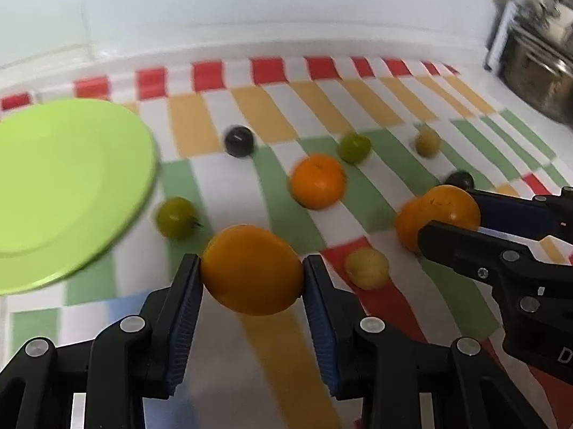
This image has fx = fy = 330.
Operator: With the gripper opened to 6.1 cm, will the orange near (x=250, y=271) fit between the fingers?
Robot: Yes
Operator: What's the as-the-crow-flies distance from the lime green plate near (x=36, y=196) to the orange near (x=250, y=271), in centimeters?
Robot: Around 21.3 cm
